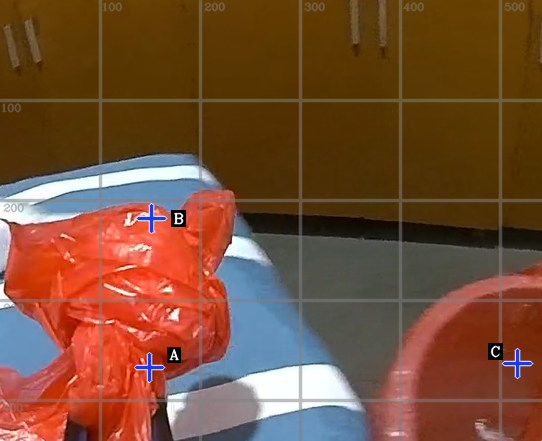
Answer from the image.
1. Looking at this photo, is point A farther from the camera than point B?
no
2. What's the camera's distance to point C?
34.9 centimetres
